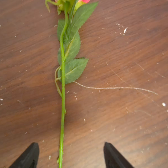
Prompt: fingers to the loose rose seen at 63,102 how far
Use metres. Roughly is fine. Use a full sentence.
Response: The straight-line distance between the gripper tips and the loose rose seen at 63,102 is 0.07 m.

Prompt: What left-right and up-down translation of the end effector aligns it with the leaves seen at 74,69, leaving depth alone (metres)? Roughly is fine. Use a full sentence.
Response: The planar move that aligns the end effector with the leaves seen at 74,69 is 0.01 m to the right and 0.05 m up.

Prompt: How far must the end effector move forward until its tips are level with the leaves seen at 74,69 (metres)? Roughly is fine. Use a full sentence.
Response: The fingertips would come level with the leaves seen at 74,69 after a forward move of 0.09 m.

